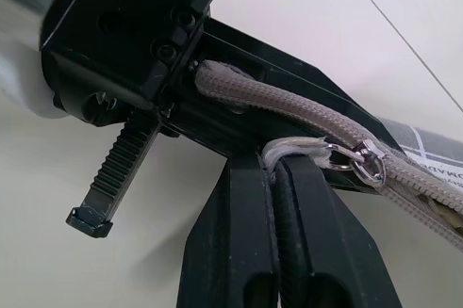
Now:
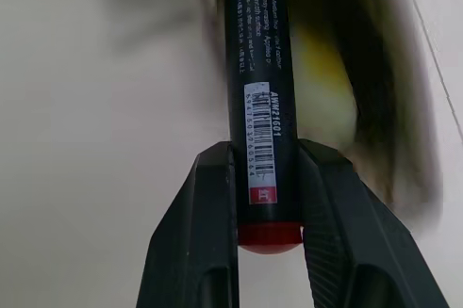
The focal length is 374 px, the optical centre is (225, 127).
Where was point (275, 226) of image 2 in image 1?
moved
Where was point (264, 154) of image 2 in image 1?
out of view
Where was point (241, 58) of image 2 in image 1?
moved
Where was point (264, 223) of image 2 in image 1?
moved
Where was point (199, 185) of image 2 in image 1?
on the gripper
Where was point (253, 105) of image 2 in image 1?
out of view
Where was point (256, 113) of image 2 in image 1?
out of view
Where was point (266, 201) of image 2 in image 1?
moved
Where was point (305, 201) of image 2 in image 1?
on the gripper
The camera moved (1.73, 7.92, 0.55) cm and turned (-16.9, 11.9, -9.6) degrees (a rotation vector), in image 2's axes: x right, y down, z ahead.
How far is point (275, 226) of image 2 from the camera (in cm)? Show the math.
Same point in image 1: it moved, so can't triangulate
Estimated depth ≈ 8.6 cm
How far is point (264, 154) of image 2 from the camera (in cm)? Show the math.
Same point in image 1: out of view, so can't triangulate
Estimated depth ≈ 9.1 cm
